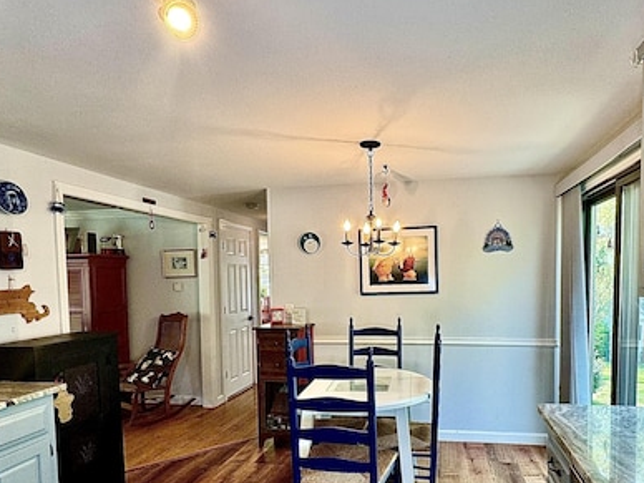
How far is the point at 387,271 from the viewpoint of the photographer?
13.5 feet

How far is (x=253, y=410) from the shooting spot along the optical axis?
4.95 metres

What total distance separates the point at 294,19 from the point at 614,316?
2.54 metres

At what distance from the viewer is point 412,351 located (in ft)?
13.1

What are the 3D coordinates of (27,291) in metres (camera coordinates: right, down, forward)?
(-1.87, 0.35, 3.18)

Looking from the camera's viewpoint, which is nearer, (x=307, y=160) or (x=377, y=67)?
(x=377, y=67)

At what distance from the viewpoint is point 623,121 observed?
8.06ft

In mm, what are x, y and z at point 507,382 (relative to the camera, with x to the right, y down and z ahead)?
(1655, 1262, 3758)

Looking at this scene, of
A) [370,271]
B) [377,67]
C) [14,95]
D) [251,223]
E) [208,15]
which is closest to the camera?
[208,15]

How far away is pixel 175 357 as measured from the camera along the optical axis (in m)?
4.94

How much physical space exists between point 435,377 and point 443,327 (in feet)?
4.74

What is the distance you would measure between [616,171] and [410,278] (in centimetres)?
189

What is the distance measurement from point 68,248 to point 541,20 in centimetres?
535

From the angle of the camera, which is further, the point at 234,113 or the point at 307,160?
the point at 307,160

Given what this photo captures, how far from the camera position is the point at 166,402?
4899 millimetres

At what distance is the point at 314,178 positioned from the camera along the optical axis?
4.02 metres

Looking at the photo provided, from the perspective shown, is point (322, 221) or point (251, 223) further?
point (251, 223)

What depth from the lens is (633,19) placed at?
152cm

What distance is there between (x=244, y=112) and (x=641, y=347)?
98.4 inches

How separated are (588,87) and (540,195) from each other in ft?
6.29

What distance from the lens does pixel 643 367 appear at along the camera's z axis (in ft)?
7.50

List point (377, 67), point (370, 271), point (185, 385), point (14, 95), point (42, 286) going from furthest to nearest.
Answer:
point (185, 385)
point (370, 271)
point (42, 286)
point (14, 95)
point (377, 67)

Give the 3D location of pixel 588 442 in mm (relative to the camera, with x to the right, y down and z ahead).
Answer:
(873, 657, 1325)
